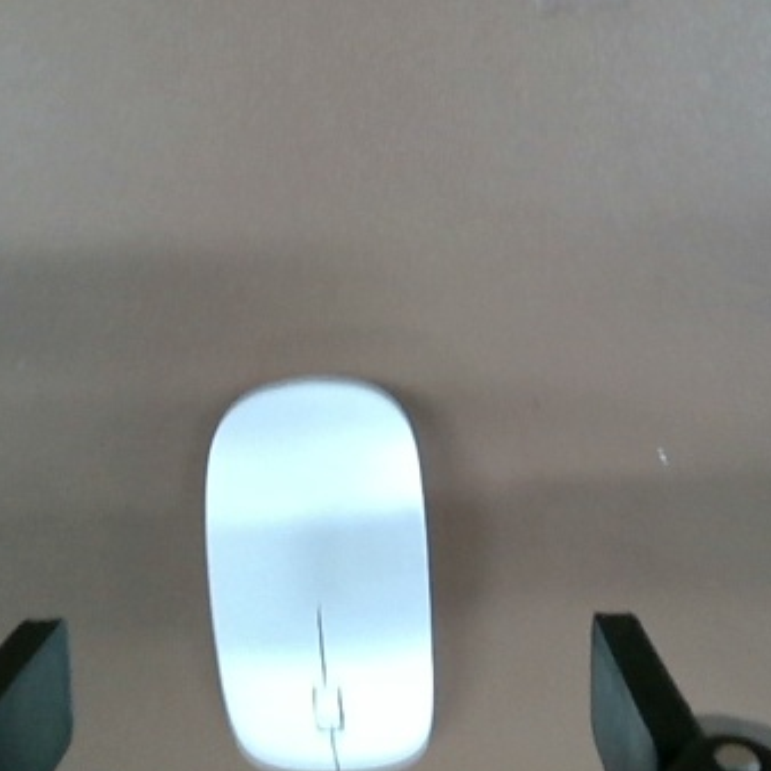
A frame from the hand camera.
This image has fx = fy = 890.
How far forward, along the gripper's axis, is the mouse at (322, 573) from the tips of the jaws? ~70 millimetres.
